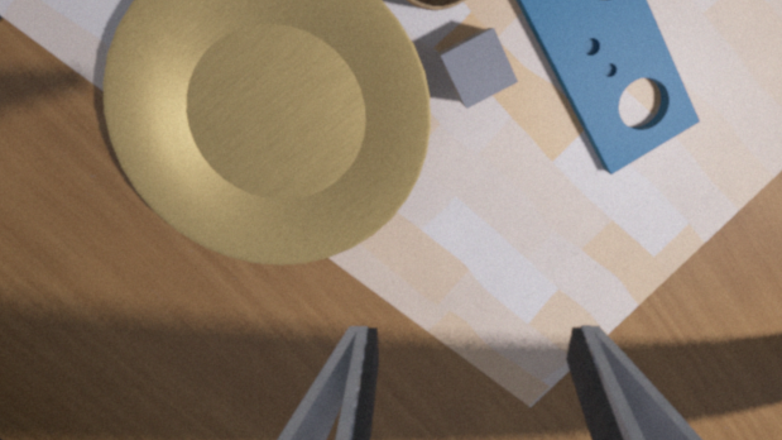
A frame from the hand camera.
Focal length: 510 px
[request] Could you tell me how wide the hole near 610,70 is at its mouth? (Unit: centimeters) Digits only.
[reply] 1
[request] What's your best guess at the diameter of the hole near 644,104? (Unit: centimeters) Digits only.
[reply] 4
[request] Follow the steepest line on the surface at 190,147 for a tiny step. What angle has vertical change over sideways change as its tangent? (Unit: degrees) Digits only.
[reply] 18
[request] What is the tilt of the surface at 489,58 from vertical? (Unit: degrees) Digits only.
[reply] 90
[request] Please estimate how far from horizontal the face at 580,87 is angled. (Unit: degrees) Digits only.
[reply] 0
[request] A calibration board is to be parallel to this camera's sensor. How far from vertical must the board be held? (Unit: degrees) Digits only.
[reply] 70
